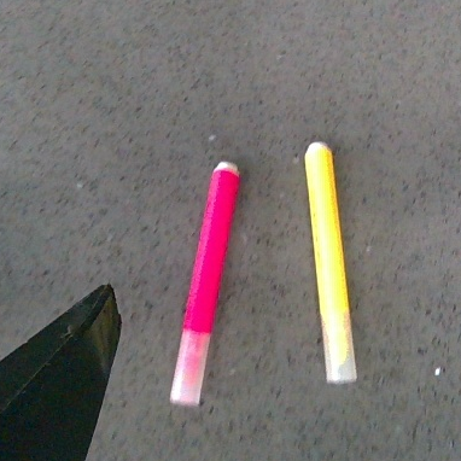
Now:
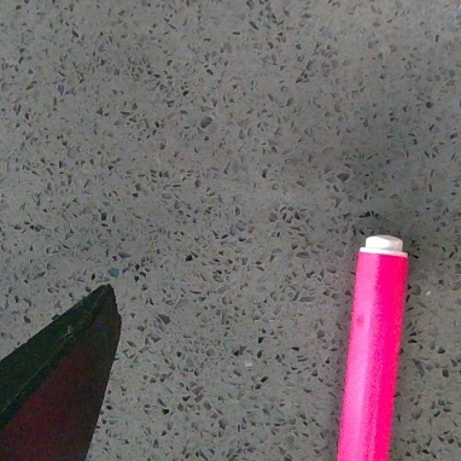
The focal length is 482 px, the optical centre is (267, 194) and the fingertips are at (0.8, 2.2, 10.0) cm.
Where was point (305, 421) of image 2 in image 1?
[177, 267]
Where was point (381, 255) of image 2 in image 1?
[222, 170]
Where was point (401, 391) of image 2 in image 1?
[232, 250]
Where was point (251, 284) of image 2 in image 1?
[155, 193]
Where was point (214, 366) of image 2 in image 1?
[129, 236]
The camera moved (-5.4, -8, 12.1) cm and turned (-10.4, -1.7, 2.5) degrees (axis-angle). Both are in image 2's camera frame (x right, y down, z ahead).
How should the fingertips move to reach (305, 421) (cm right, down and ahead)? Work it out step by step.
Same point in image 1: (177, 267)
Lens distortion: small
Corrected for the turn = (177, 267) rotated by (10.4, 1.7, -2.5) degrees = (194, 182)
Shift in y = 182 - 421 = -239 px
Pixels from centre = 182 - 194 = -12 px
Depth = (focal length * move down - pixels from centre * move ahead) / shift = (482 * (-8) - (-12) * 12.1) / (-239) = (-3856 - (-145.2)) / (-239) = -3710.8 / (-239) = 15.5 cm
Right of the camera = (x - centre x) * depth / focal length = (305 - 267) * 15.5 / 482 = 1.2 cm
Down from the camera = (y - centre y) * depth / focal length = (421 - 194) * 15.5 / 482 = 7.3 cm
Offset = (right, down, depth) - fingertips = (1.2, 7.3, 15.5) - (0.8, 2.2, 10.0) = (0.4, 5.1, 5.5) cm
Would closing now pinch that exact spot? no
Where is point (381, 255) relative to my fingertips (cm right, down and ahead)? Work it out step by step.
Same point in image 1: (222, 170)
Lens distortion: small
Corrected for the turn = (222, 170) rotated by (10.4, 1.7, -2.5) degrees = (232, 82)
Shift in y = 82 - 255 = -173 px
Pixels from centre = 82 - 194 = -112 px
Depth = (focal length * move down - pixels from centre * move ahead) / shift = (482 * (-8) - (-112) * 12.1) / (-173) = (-3856 - (-1355.2)) / (-173) = -2500.8 / (-173) = 14.5 cm
Right of the camera = (x - centre x) * depth / focal length = (381 - 267) * 14.5 / 482 = 3.4 cm
Down from the camera = (y - centre y) * depth / focal length = (255 - 194) * 14.5 / 482 = 1.8 cm
Offset = (right, down, depth) - fingertips = (3.4, 1.8, 14.5) - (0.8, 2.2, 10.0) = (2.6, -0.4, 4.5) cm
Would closing now pinch that exact spot? no
